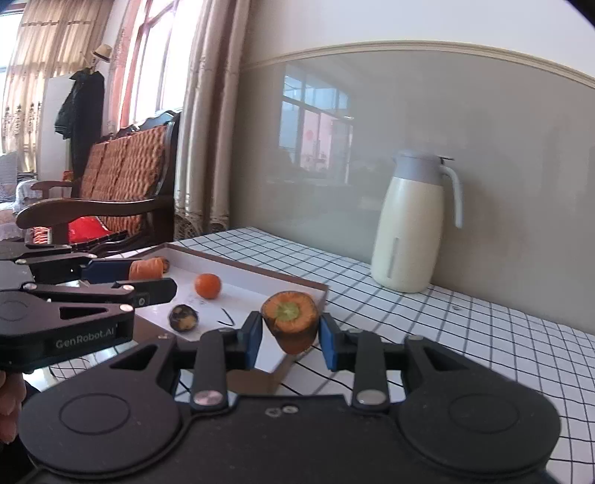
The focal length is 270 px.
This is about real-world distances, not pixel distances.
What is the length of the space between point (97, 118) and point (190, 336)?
232.6cm

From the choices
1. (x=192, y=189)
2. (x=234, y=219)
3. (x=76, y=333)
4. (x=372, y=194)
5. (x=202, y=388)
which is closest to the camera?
(x=202, y=388)

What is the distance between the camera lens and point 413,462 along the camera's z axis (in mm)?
36

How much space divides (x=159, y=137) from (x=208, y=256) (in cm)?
73.1

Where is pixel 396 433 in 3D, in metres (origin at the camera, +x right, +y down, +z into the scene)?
(0.021, 0.036, 0.045)

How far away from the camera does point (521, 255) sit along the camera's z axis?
16.99 inches

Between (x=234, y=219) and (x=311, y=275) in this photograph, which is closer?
(x=311, y=275)

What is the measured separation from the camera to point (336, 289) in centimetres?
50.6

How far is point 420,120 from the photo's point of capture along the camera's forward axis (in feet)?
1.70

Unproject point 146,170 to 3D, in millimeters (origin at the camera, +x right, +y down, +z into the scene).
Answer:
(-567, -327, 952)

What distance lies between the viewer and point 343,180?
0.66 metres

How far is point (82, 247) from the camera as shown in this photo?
0.79 m

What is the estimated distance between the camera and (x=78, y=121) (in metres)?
1.57

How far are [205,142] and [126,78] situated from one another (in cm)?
153.4

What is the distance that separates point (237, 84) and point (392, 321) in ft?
2.62

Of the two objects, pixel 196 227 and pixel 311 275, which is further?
pixel 196 227

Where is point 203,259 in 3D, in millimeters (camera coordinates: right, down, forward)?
(-156, 11, 479)

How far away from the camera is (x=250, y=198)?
2.849 feet

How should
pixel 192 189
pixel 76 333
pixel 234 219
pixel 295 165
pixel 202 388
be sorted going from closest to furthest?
pixel 202 388 → pixel 76 333 → pixel 295 165 → pixel 192 189 → pixel 234 219

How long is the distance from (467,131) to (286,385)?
1.896 ft

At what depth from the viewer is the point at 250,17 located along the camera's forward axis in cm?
73.6

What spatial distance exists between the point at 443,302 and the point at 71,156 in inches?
102.96
